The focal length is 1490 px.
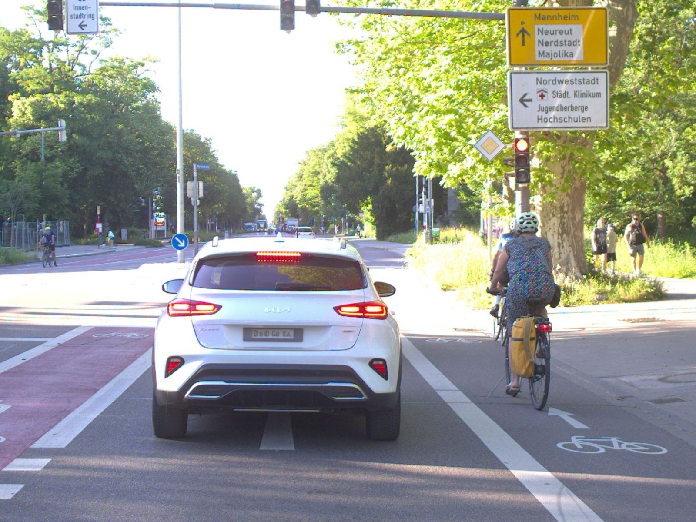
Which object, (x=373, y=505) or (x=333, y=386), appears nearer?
(x=373, y=505)

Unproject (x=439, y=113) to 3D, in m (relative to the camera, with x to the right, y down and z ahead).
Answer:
(1.77, -2.83, 28.87)

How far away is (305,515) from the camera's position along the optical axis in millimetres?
8140

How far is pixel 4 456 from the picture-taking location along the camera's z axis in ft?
33.0

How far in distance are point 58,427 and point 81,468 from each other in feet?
6.57

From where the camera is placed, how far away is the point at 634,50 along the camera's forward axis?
29398mm

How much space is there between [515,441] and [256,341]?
7.57 feet

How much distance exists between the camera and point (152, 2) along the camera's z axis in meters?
26.8

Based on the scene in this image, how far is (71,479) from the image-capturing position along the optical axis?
9.20 metres

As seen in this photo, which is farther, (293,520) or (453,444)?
(453,444)

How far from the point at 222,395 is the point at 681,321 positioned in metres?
14.1

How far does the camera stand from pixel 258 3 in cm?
2672

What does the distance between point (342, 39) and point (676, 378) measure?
1627 cm

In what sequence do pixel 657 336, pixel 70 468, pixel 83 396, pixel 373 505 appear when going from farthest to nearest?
pixel 657 336 > pixel 83 396 > pixel 70 468 > pixel 373 505

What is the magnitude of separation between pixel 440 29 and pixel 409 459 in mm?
22180

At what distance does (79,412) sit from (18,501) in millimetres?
3998

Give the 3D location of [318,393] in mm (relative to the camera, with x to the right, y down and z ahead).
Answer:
(-203, 903, 10263)

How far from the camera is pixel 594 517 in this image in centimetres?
830

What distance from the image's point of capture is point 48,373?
623 inches

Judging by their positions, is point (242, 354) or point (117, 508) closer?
point (117, 508)

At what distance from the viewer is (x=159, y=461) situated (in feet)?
32.9

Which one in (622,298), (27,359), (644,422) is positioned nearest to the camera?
(644,422)

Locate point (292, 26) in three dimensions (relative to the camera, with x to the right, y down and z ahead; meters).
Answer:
(-0.98, -4.11, 26.28)
